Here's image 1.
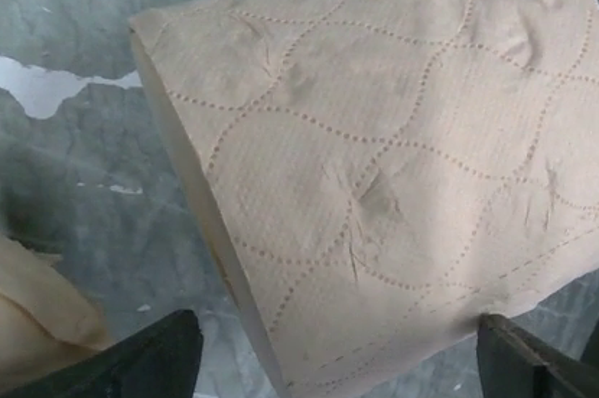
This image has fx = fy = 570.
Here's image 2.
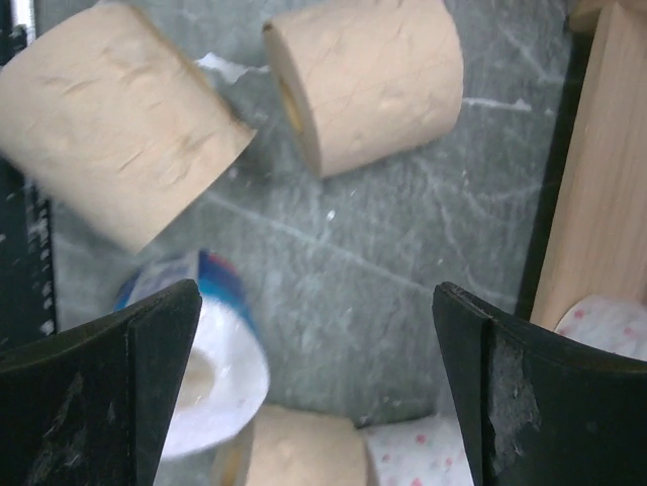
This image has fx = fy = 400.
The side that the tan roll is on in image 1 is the right.
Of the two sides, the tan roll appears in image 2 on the left.
